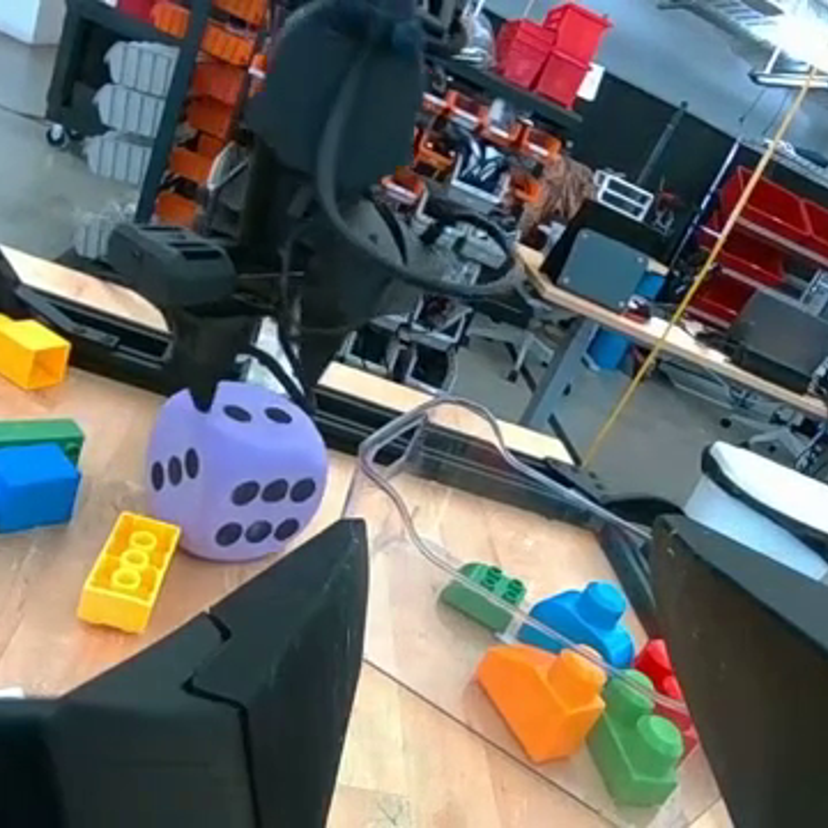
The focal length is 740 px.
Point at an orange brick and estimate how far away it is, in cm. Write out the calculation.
Position in the image: (541, 686)
Endpoints: (540, 649), (540, 760)
Apparent size = 760 − 649 = 111 px
Actual size ≈ 5.6 cm
Distance = focal length × actual size / apparent size = 740 × 5.6 / 111 = 37.3 cm
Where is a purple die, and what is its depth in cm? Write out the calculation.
Position in the image: (235, 458)
Endpoints: (148, 471), (327, 471)
Apparent size = 327 − 148 = 179 px
Actual size ≈ 10.1 cm
Distance = focal length × actual size / apparent size = 740 × 10.1 / 179 = 41.8 cm
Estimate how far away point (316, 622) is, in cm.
7.6
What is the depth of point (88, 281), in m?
0.670
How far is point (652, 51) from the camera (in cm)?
474.4
